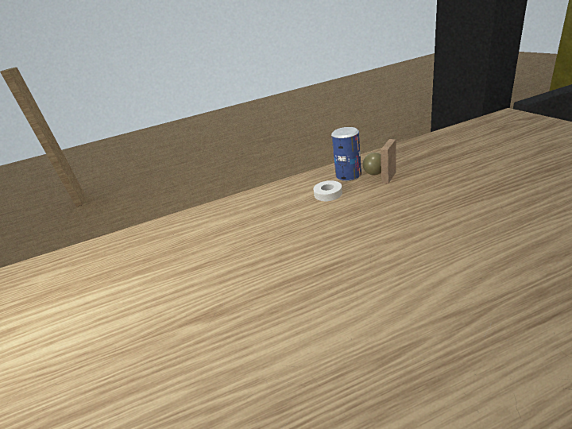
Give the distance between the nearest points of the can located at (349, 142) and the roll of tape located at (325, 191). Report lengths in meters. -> 0.034
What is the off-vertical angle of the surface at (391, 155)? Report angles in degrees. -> 0
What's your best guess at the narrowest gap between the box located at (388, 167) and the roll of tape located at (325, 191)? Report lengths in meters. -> 0.098
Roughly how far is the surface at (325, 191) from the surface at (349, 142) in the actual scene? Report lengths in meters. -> 0.129
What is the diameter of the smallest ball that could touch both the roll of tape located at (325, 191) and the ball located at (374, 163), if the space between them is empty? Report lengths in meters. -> 0.083
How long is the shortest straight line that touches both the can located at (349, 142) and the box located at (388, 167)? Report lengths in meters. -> 0.061
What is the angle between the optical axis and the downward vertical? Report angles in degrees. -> 59
